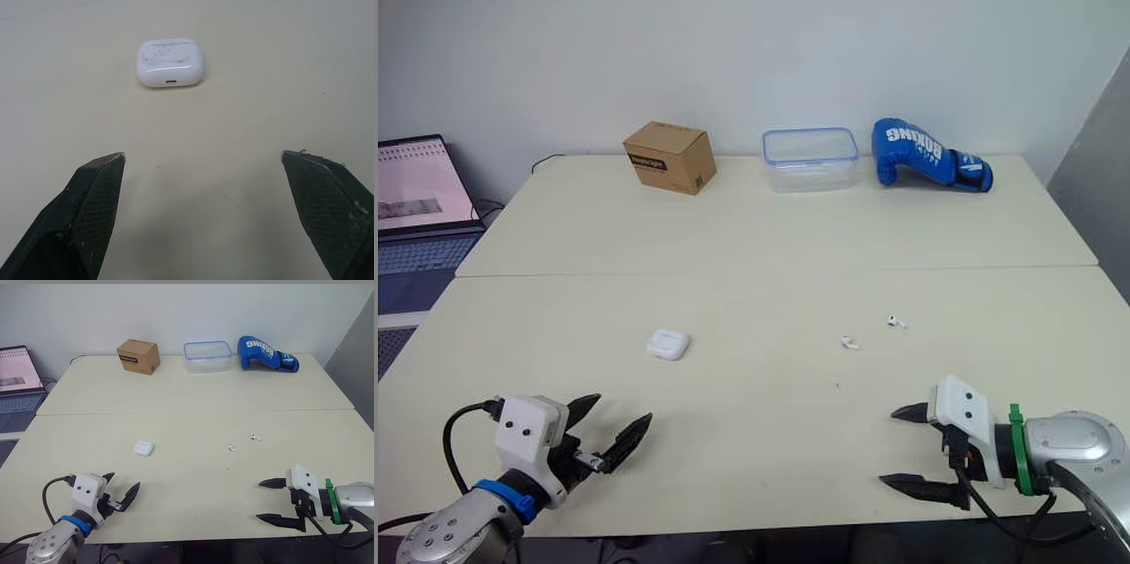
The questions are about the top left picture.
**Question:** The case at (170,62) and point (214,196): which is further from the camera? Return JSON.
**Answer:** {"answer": "case at (170,62)"}

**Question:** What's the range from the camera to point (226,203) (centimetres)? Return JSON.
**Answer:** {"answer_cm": 12.0}

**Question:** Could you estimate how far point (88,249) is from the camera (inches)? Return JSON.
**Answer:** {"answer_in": 2.5}

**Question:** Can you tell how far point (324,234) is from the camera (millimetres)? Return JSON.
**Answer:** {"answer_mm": 71}

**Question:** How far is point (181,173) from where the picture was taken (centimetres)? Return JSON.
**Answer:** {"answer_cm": 13.1}

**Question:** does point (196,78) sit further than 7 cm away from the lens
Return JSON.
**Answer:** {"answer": true}

